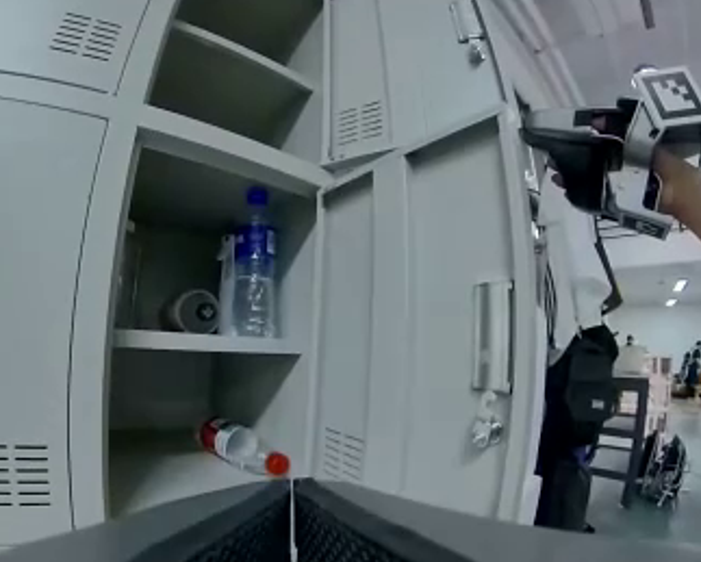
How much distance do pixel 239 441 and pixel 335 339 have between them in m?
0.26

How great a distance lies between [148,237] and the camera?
61.9 cm

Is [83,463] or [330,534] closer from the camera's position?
[330,534]

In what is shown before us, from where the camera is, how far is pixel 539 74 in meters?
4.29

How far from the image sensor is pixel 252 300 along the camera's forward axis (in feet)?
1.48

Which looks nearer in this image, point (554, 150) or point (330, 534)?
point (330, 534)

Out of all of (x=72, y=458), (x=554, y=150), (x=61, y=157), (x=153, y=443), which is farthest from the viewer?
(x=153, y=443)

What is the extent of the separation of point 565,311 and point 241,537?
144.5 cm

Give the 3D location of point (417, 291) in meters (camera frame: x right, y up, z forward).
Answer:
(0.066, -0.010, 0.326)

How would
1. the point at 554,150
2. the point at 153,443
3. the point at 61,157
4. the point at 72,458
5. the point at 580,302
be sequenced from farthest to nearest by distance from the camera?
the point at 580,302 > the point at 153,443 > the point at 554,150 > the point at 61,157 > the point at 72,458

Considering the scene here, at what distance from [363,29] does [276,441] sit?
27.30 inches

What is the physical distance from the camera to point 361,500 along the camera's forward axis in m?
0.09

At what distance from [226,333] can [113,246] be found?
27.9cm

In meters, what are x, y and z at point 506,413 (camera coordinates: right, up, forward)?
(0.126, -0.100, 0.240)

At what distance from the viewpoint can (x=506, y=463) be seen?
0.23m

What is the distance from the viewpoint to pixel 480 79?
40.4 centimetres

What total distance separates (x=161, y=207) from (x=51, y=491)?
0.48 meters

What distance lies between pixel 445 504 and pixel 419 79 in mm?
511

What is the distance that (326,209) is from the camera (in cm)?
45.1

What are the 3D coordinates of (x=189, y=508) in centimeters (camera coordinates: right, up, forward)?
(-4.3, -6.4, 7.1)

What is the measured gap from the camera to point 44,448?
0.603 feet

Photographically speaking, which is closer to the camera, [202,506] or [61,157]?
[202,506]

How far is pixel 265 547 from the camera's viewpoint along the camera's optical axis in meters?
0.07
